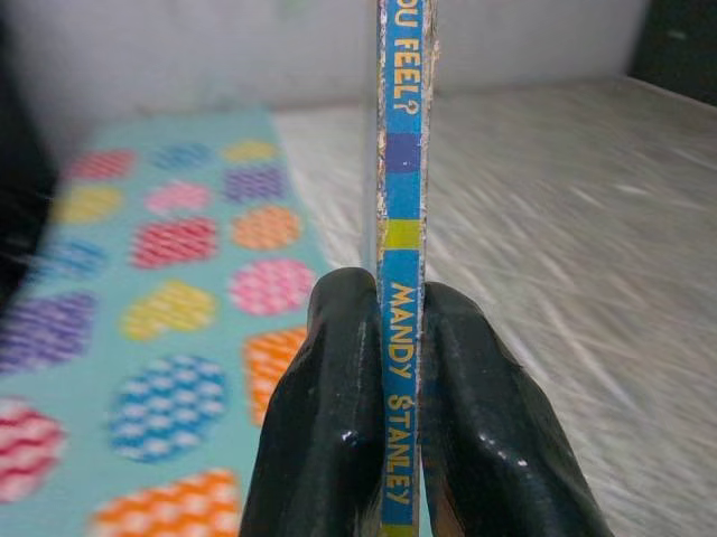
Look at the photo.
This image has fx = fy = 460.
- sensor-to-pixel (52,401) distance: 525 mm
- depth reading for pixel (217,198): 885 mm
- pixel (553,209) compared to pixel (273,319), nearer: Pixel (273,319)
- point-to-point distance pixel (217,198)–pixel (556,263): 626 mm
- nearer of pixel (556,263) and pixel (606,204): Pixel (556,263)
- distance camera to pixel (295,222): 826 mm
